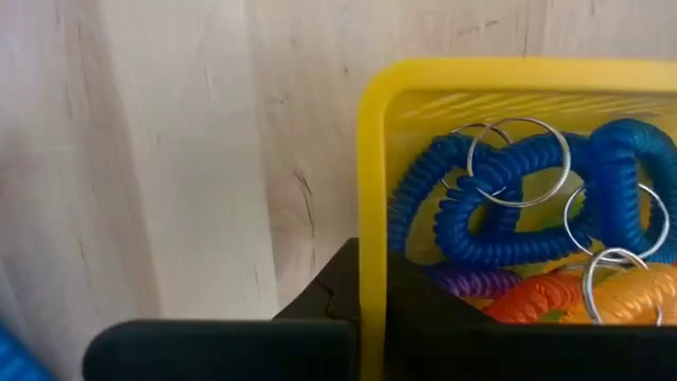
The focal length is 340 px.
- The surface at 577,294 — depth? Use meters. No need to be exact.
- 0.10 m.
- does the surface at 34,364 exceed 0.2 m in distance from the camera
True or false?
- False.
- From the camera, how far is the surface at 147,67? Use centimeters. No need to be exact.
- 10 cm.
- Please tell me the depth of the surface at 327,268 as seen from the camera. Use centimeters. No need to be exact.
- 8 cm.
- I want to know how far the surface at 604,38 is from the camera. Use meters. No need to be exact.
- 0.11 m.
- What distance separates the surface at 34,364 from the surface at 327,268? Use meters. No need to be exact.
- 0.12 m.
